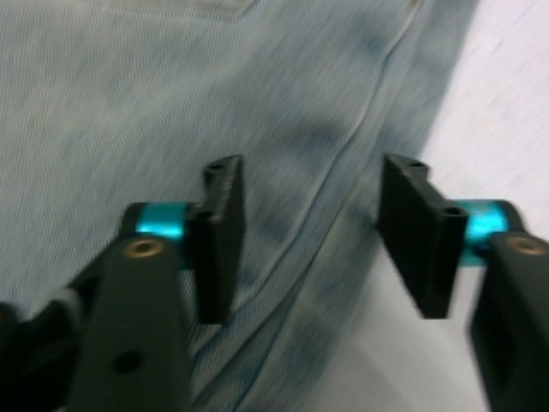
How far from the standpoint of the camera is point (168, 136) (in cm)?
12.2

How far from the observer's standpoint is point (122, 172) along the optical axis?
11.7cm

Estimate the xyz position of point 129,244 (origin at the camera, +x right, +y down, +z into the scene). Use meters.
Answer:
(-0.028, 0.008, 0.074)

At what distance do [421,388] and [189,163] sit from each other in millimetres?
94

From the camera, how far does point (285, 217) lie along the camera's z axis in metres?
0.107

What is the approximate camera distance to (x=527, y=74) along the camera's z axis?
138mm

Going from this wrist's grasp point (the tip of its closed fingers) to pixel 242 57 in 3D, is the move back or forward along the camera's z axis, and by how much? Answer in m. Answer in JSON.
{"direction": "forward", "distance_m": 0.022}

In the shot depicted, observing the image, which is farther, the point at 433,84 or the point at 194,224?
the point at 433,84

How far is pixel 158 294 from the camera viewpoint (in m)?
0.061

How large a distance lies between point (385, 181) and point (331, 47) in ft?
0.204

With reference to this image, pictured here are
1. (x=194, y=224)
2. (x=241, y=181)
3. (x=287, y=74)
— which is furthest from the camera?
(x=287, y=74)

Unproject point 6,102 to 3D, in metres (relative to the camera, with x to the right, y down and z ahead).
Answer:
(-0.094, -0.036, 0.131)

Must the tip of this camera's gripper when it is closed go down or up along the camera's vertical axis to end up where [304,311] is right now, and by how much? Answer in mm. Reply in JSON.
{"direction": "down", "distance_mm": 22}

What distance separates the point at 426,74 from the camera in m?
0.133

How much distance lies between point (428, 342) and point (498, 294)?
0.154 feet

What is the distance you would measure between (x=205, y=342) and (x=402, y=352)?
0.056 meters

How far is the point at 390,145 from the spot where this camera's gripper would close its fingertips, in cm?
3.7

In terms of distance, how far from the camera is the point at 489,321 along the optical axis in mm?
68

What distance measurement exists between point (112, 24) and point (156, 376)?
0.141 m

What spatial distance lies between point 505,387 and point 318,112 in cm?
8.9

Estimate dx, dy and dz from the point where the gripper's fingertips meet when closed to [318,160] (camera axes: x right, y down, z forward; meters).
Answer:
(0.002, -0.020, 0.002)

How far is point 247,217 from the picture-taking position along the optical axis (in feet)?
0.358

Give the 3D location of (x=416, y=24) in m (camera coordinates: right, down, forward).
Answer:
(0.055, -0.070, 0.142)

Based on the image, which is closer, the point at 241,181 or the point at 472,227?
the point at 472,227

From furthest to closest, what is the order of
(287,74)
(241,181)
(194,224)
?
(287,74) → (241,181) → (194,224)

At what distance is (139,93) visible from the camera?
13.1 centimetres
